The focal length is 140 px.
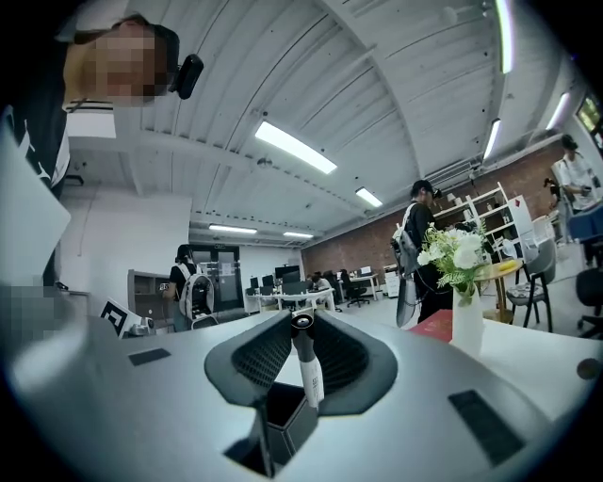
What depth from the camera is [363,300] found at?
367.7 cm

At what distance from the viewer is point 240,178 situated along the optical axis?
2298 millimetres

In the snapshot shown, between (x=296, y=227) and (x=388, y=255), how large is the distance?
10.198ft

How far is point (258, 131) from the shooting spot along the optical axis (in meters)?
1.191

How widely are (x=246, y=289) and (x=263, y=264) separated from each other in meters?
0.966

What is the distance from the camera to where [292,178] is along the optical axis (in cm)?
248.7

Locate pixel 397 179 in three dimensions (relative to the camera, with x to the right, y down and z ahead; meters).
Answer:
(2.319, -1.487, 2.940)

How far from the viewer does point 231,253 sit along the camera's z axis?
442.6 centimetres

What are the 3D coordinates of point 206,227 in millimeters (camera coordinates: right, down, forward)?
(-2669, -359, 3547)

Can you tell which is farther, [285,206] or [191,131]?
[285,206]

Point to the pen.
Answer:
[307, 363]

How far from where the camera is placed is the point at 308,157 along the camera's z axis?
166.3cm

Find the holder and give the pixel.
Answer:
[283,419]

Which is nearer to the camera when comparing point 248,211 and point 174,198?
point 174,198

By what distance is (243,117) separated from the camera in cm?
129.7

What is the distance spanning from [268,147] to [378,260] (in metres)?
4.159

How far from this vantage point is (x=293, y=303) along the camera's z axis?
3.477 metres

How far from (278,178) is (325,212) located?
7.278 feet
